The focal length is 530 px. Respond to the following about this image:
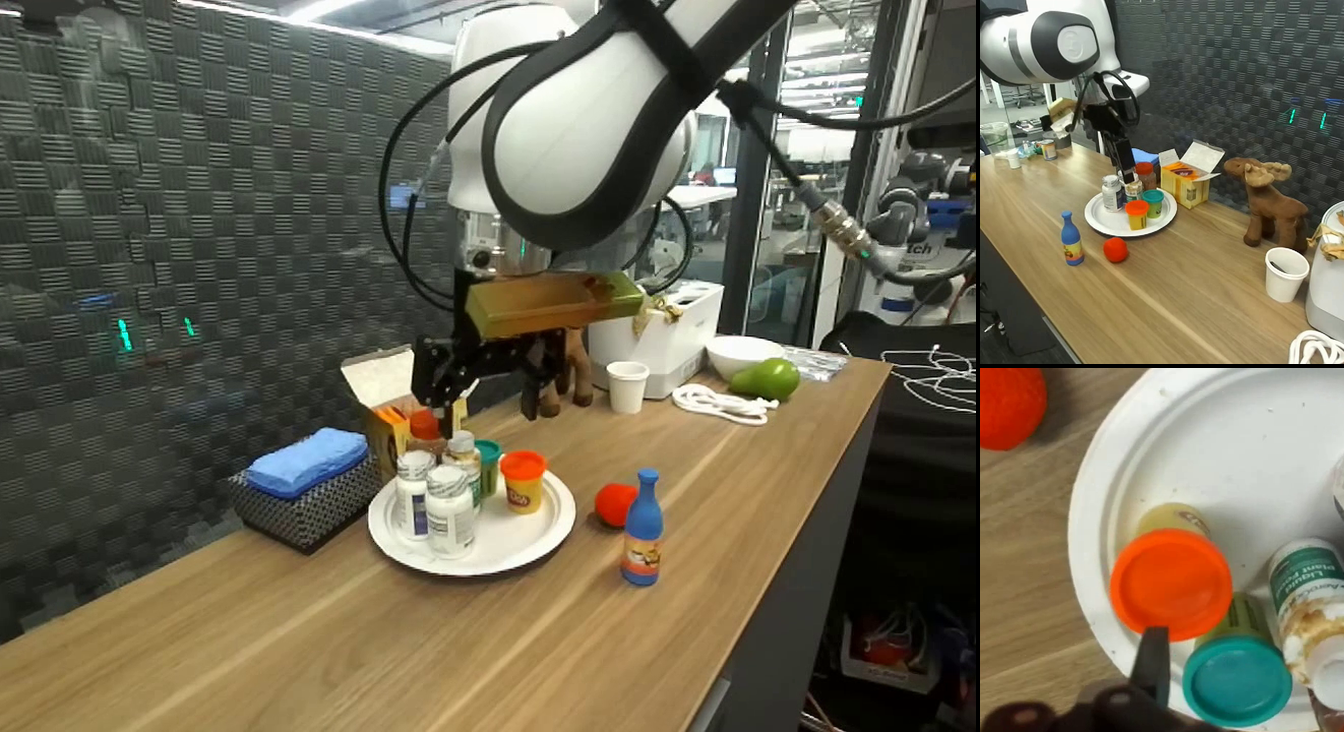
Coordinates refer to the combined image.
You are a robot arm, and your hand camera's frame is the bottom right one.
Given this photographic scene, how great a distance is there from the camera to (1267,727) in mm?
296

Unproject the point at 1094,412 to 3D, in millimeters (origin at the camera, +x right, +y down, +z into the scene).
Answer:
(-29, -62, 244)

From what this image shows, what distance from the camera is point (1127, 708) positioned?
0.366ft

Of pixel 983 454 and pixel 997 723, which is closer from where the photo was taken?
pixel 997 723

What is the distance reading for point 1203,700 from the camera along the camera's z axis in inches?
9.39

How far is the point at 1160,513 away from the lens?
24.4 centimetres

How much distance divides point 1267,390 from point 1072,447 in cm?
9.2

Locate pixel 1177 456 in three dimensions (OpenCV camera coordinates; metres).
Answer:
(0.008, -0.043, 0.247)

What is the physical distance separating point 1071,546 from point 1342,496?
0.127 metres

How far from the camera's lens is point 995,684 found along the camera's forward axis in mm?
315

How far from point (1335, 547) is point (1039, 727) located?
19.5 centimetres

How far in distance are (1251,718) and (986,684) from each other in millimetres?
162

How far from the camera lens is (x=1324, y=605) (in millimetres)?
205

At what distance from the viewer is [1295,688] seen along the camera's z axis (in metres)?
0.293

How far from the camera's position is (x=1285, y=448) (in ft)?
0.799

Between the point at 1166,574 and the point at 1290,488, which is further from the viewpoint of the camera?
the point at 1290,488

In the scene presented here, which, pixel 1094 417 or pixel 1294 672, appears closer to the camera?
pixel 1294 672

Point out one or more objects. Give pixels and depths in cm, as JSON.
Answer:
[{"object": "green-labelled bottle", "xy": [1318, 599], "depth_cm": 20.9}, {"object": "orange-lidded tub", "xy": [1171, 585], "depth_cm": 21.7}, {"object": "teal-lidded tub", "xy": [1238, 682], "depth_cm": 23.2}, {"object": "plate", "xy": [1269, 434], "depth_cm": 24.1}, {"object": "orange ball", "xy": [983, 391], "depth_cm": 20.1}]
